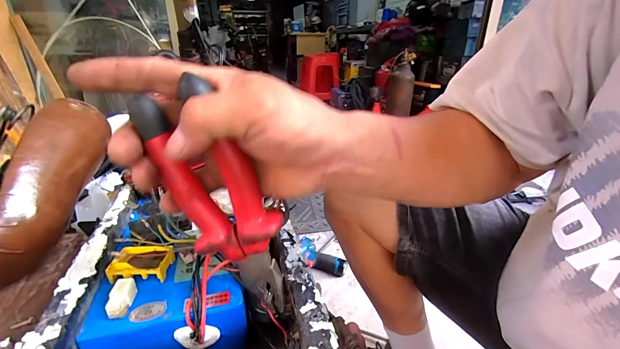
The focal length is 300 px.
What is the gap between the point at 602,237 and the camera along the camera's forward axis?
7.74 inches

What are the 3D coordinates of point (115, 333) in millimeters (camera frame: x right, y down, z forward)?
(-161, 131, 245)

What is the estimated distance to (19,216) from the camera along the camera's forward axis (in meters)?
0.387

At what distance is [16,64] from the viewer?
108.4cm

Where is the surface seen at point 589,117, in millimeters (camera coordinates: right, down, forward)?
(198, -41, 210)

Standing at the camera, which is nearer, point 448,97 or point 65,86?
point 448,97

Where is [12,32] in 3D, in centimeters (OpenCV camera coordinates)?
(-108.6, -51.7, 108.1)

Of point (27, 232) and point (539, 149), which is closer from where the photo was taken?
point (539, 149)

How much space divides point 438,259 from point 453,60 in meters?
1.707

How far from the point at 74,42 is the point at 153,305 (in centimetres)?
166.7

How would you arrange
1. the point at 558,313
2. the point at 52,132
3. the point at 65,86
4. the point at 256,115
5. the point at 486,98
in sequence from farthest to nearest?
1. the point at 65,86
2. the point at 52,132
3. the point at 486,98
4. the point at 558,313
5. the point at 256,115

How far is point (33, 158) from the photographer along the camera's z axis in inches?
14.45

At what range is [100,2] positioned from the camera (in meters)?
1.502

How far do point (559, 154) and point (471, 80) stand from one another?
108mm

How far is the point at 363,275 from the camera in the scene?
18.32 inches

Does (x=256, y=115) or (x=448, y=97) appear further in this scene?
(x=448, y=97)

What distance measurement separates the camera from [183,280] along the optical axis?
0.968 ft

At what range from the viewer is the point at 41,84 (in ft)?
3.788

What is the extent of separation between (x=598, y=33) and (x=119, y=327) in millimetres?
431

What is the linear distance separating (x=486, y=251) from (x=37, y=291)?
23.12 inches

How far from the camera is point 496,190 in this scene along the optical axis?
313 millimetres

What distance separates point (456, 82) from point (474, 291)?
0.287 m

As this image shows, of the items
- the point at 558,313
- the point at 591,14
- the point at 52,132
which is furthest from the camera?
the point at 52,132
